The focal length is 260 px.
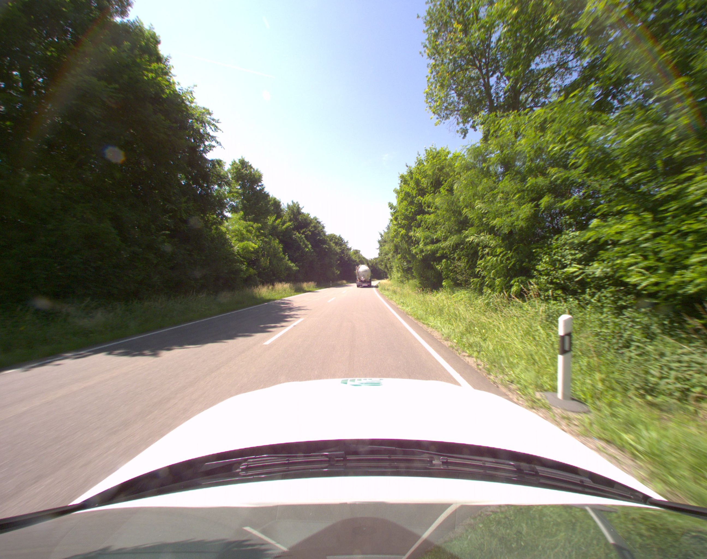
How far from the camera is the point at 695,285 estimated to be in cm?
411

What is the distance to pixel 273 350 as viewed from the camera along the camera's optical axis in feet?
19.2

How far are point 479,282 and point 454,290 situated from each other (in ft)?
11.3

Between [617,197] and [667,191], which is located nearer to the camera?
[667,191]

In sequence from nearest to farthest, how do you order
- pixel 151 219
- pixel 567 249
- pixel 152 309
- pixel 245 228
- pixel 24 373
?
pixel 24 373, pixel 567 249, pixel 152 309, pixel 151 219, pixel 245 228

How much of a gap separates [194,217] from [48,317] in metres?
8.72

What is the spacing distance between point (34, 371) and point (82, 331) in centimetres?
336

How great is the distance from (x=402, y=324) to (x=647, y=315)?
225 inches

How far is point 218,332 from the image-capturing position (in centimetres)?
781

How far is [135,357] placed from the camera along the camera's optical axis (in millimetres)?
5347

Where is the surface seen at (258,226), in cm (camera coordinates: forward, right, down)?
(2894, -1098, -552)

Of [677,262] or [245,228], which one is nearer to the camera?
[677,262]

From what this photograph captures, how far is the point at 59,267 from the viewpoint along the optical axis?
9.33m

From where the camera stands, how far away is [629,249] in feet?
16.8

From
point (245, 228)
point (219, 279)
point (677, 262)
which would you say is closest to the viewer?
point (677, 262)

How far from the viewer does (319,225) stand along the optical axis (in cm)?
5717

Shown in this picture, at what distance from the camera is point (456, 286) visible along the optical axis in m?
16.4

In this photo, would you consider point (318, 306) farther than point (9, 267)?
Yes

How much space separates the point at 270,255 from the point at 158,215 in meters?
18.4

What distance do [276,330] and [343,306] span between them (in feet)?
23.8

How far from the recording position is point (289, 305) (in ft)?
51.5

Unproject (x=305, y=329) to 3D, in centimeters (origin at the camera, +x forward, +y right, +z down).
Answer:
(802, -162, 155)

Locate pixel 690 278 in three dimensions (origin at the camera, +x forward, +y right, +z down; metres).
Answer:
(4.01, 5.03, 0.01)
